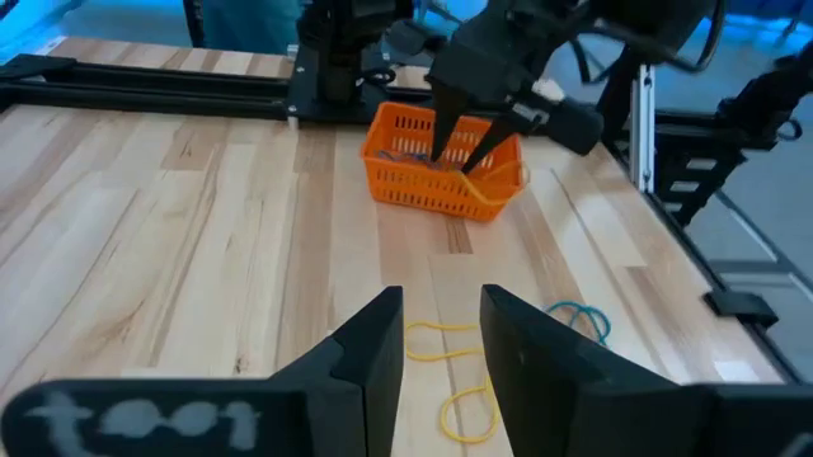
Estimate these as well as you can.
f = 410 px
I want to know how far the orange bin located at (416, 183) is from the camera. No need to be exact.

Around 39 cm

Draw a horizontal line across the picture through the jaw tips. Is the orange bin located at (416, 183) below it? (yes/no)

No

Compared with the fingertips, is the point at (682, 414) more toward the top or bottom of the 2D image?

Bottom

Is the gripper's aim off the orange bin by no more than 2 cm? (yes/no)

No

